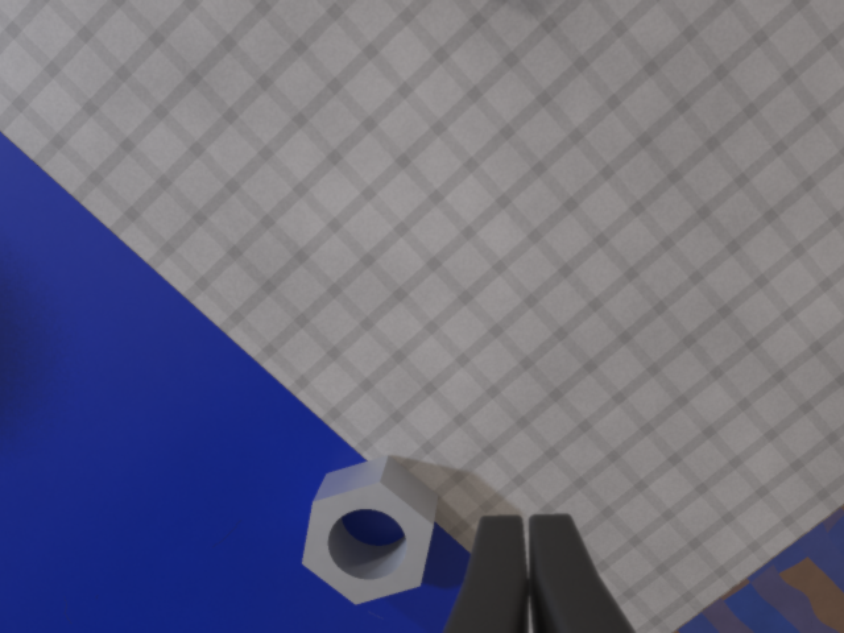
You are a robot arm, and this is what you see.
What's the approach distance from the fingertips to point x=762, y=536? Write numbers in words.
Four inches
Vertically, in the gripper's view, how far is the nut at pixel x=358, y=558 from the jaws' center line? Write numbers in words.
Down: two inches
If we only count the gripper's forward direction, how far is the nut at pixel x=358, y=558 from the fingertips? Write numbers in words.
Three inches
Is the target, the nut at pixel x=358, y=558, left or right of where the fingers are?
Left
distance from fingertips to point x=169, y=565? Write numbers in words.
Six inches
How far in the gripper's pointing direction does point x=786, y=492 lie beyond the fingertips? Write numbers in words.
Four inches
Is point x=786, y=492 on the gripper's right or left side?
Right
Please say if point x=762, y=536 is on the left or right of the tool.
Right
